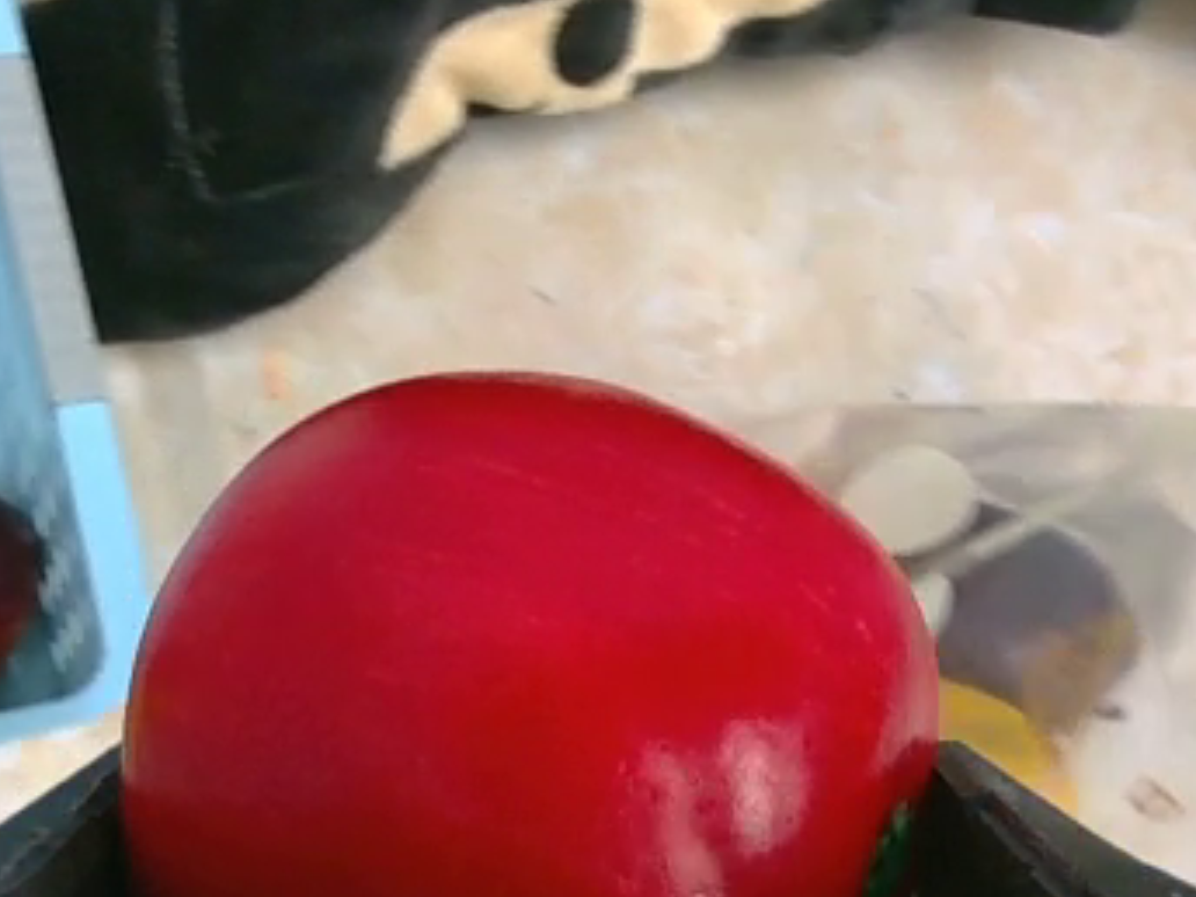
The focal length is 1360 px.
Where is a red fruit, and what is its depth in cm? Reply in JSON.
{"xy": [533, 707], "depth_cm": 10.2}
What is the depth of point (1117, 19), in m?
0.453
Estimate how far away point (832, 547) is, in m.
0.118
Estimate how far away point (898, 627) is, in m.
0.121
